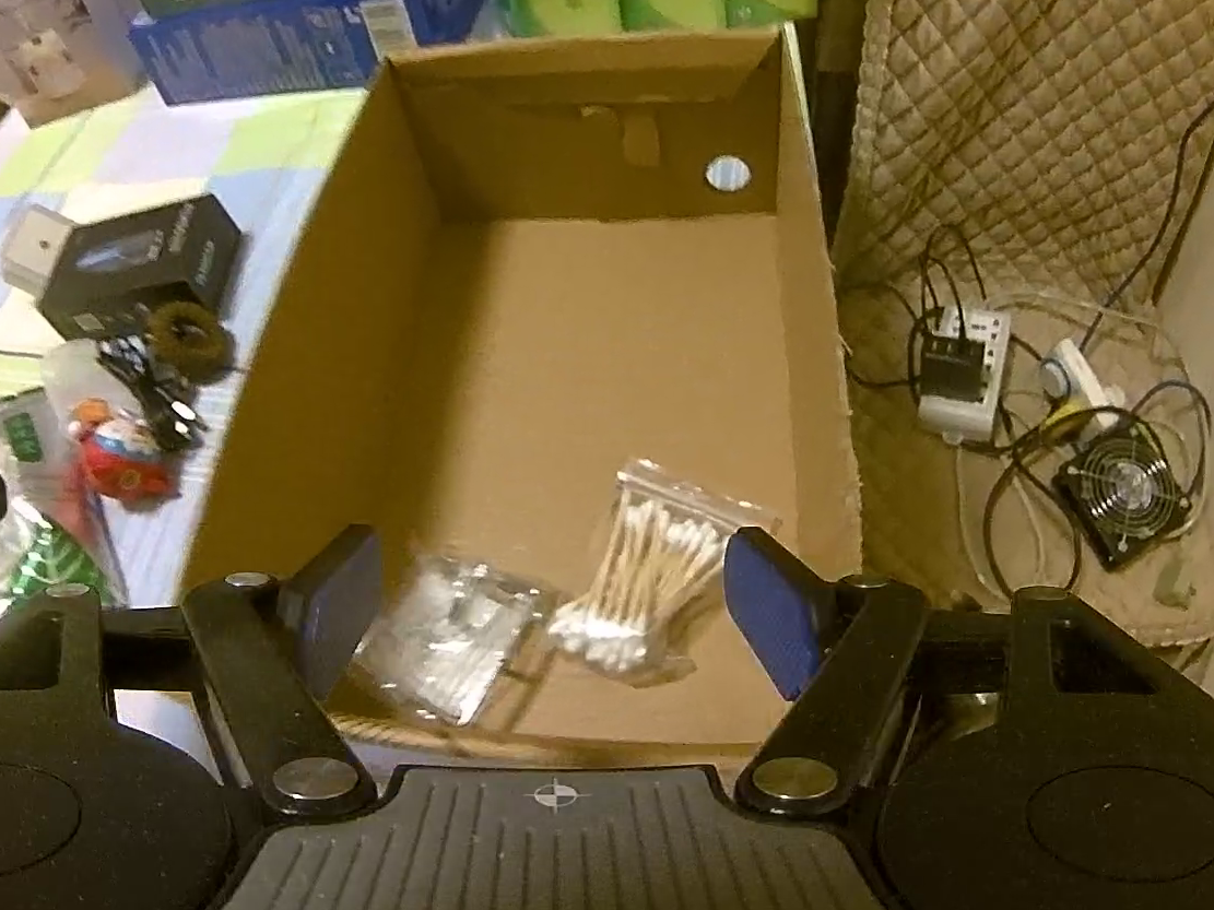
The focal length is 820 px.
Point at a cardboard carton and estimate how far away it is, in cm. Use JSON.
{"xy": [522, 294], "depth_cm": 46.4}
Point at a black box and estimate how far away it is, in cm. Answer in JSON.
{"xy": [116, 269], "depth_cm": 47.6}
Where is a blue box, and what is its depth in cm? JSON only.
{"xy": [292, 43], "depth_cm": 58.6}
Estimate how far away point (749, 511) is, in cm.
35.4
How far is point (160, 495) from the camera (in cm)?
42.0
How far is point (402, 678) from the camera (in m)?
0.336
